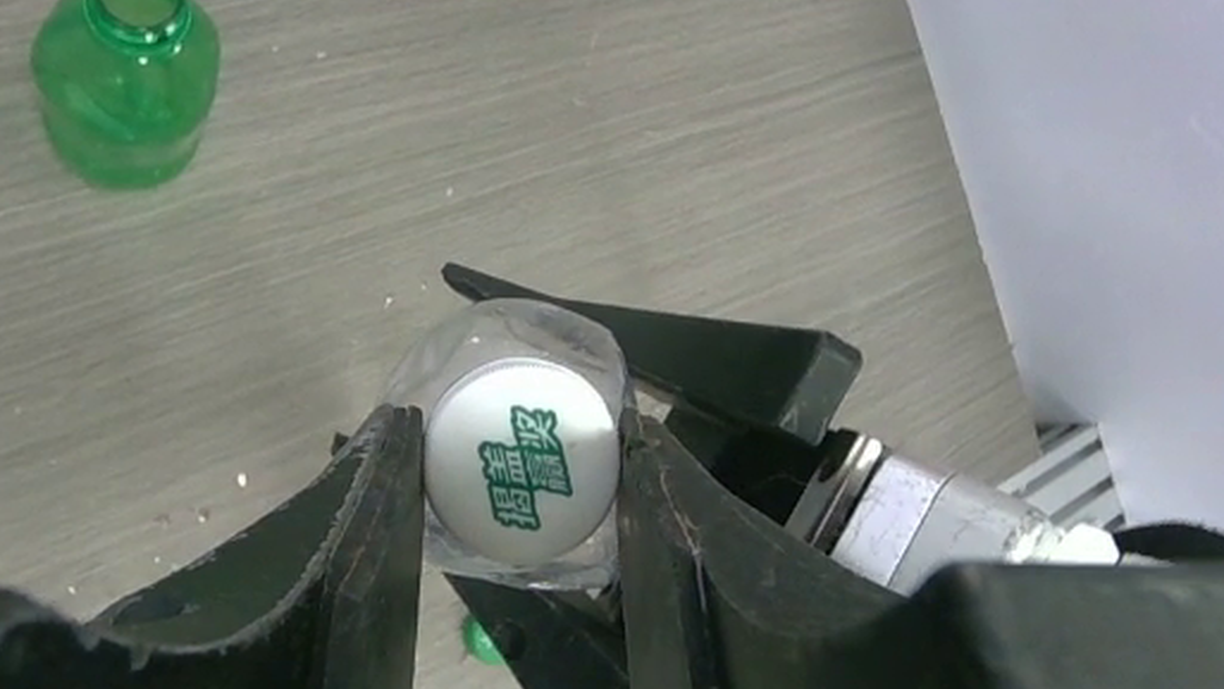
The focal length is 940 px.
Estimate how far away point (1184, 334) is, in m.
0.607
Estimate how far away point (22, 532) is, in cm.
38.2
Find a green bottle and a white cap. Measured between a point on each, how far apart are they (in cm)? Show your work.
Green bottle: at (127, 48), depth ≈ 28.1 cm
White cap: at (521, 447), depth ≈ 13.7 cm
Gap across the image ≈ 15.8 cm
Depth gap = 28.1 - 13.7 = 14.4 cm
Total distance = √(gap across the image² + depth gap²) = √(15.8² + 14.4²) = 21.4 cm
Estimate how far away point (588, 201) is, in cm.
51.5
